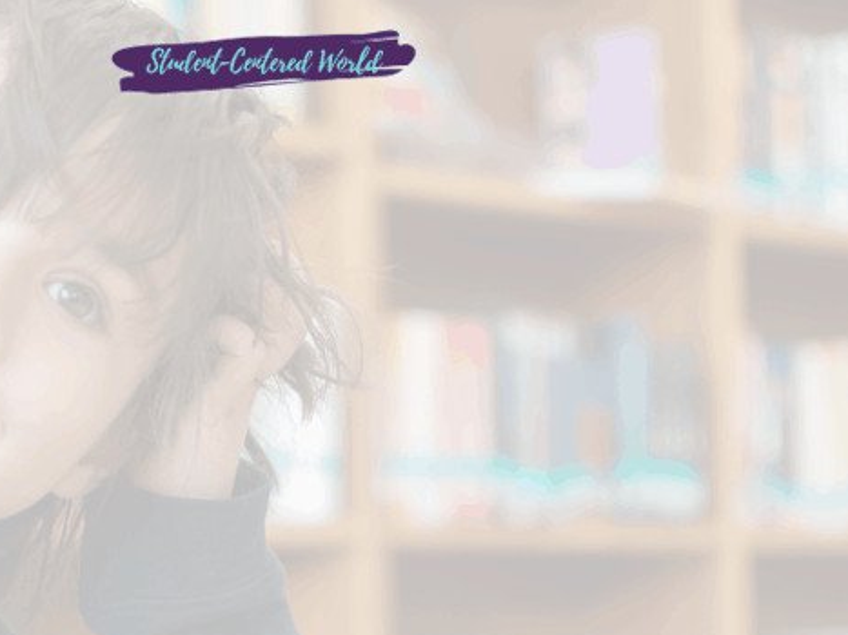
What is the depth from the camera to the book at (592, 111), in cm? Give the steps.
Opposite edges: (600, 30), (600, 195)
Actual size parallel to the image plane ≈ 16.3 cm
Apparent size = 195 − 30 = 165 px
Focal length ≈ 4490 px
Depth = focal length × actual size / apparent size = 4490 × 16.3 / 165 = 443.6 cm
